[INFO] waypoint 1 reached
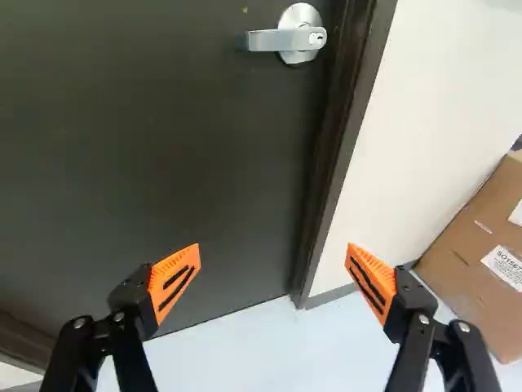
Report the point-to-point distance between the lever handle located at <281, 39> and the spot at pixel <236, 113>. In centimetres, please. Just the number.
14.5
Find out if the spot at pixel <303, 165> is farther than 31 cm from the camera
Yes.
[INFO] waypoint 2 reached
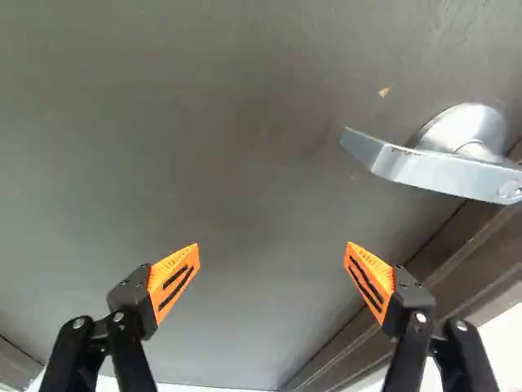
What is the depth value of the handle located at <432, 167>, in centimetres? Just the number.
12.8
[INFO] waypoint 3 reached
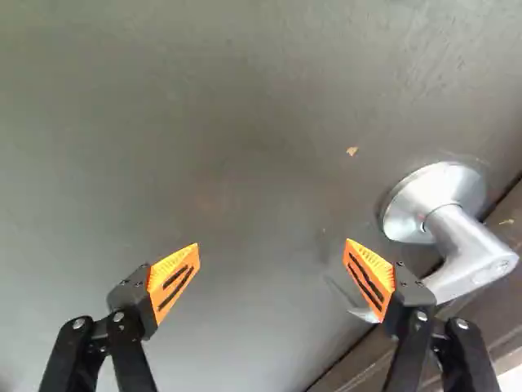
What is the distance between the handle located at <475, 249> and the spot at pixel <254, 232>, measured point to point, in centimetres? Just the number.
16.4
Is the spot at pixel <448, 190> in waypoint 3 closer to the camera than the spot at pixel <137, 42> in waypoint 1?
Yes.
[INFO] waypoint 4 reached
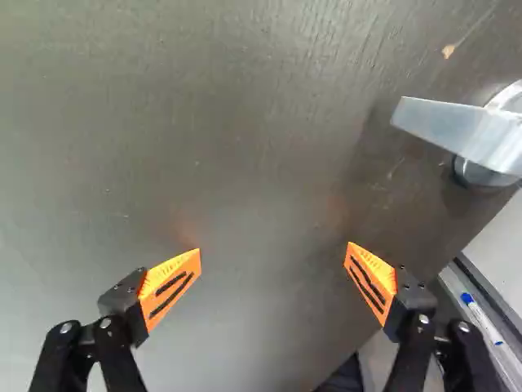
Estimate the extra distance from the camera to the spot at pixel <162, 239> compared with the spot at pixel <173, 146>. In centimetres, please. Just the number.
3.7
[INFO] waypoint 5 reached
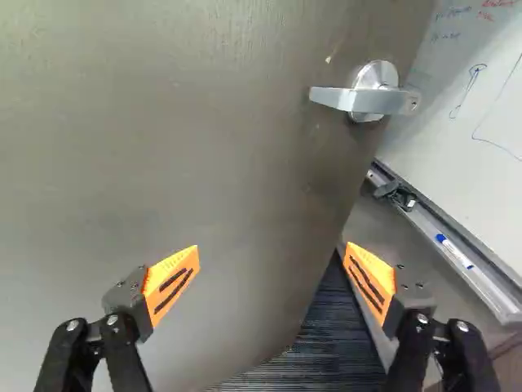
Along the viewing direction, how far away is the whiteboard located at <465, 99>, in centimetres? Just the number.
56.5
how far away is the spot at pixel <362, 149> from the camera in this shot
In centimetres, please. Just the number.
36.1
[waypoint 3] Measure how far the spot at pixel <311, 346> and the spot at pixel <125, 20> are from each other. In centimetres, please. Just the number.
43.0
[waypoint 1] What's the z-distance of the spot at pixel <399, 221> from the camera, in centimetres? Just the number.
70.6
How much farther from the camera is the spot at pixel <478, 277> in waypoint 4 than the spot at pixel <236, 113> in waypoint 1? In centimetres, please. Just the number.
11.5
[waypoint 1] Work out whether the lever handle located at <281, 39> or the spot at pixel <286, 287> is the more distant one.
spot at pixel <286, 287>
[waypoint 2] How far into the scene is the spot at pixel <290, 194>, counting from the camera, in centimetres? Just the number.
22.2
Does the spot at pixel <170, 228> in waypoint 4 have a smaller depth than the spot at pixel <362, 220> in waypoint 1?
Yes.
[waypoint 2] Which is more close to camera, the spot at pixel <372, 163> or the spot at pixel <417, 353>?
spot at pixel <417, 353>
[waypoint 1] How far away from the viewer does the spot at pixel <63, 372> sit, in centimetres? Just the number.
7.8
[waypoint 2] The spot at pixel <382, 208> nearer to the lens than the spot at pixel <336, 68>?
No.
